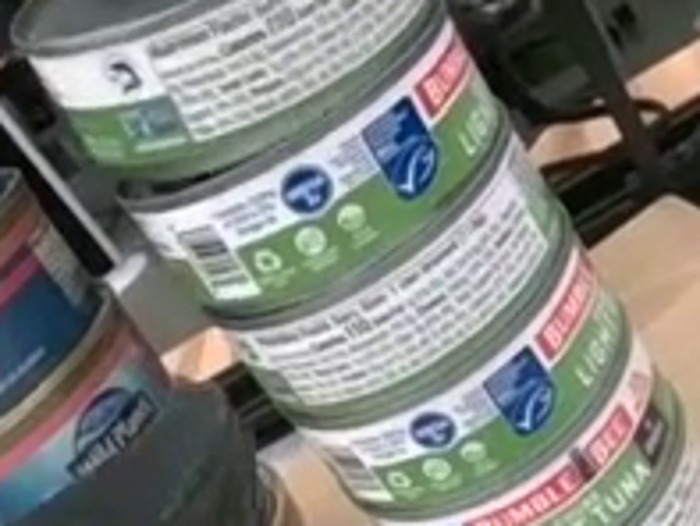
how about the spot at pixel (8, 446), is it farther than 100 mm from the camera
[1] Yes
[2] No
[1] Yes
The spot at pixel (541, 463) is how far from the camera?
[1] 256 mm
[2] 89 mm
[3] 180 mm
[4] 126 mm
[1] 256 mm
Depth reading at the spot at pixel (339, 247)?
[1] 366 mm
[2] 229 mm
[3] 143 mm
[2] 229 mm
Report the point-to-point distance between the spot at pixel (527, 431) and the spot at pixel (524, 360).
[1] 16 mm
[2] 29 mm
[1] 16 mm
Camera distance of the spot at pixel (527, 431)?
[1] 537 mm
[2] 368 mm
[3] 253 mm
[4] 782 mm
[3] 253 mm
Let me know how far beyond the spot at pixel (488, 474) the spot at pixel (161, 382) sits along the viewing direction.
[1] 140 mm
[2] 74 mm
[2] 74 mm
